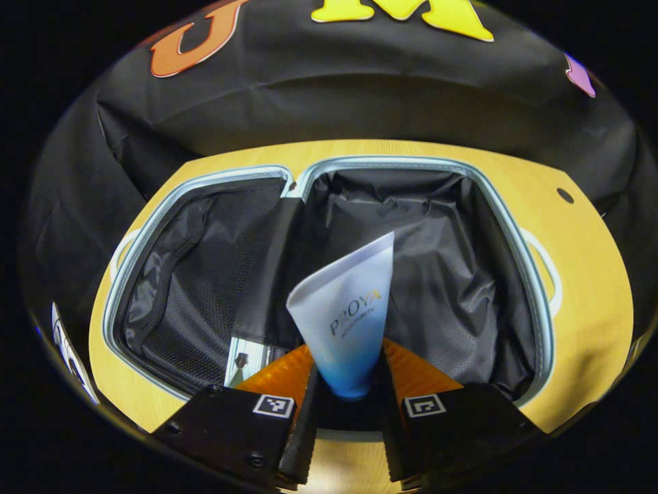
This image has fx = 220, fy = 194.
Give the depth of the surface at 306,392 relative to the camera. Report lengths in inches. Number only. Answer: 3.1
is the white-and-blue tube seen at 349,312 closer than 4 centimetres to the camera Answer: no
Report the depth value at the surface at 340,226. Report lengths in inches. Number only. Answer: 9.8
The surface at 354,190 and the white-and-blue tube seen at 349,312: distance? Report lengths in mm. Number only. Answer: 224
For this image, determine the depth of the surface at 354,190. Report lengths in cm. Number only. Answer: 27.4
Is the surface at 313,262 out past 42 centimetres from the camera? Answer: no
